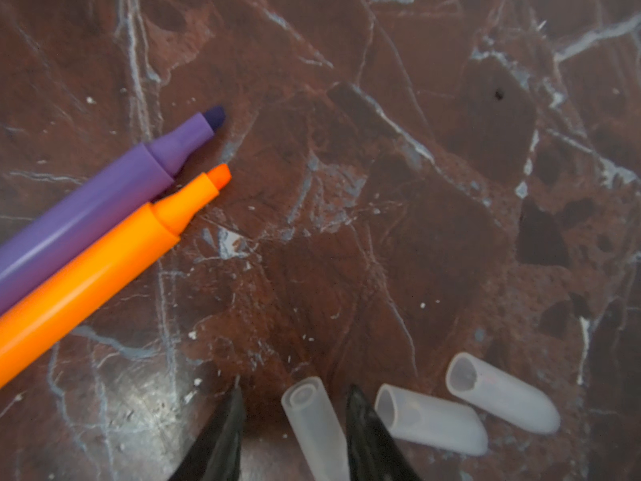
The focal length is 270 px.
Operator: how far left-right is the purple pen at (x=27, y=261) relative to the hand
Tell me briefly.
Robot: About 0.076 m left.
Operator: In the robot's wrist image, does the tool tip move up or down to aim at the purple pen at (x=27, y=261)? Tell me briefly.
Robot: Up, in the image.
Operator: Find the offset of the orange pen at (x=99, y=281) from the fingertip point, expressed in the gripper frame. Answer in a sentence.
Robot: Go 0.058 m left, 0.040 m up and 0.008 m forward.
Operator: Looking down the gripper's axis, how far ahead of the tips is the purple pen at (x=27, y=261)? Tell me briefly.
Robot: Approx. 0.008 m.
